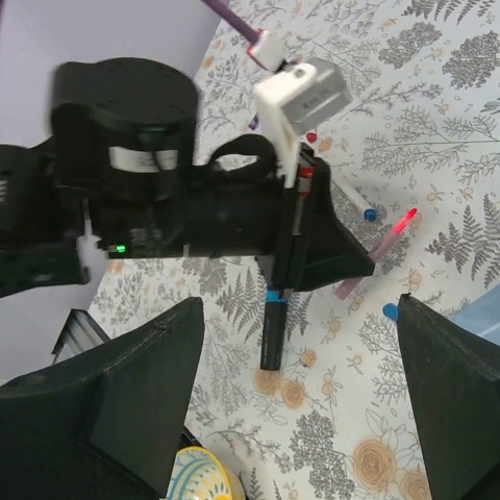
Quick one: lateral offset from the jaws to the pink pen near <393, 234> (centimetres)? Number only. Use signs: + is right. +8.6
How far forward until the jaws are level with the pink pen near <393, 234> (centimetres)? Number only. 18.9
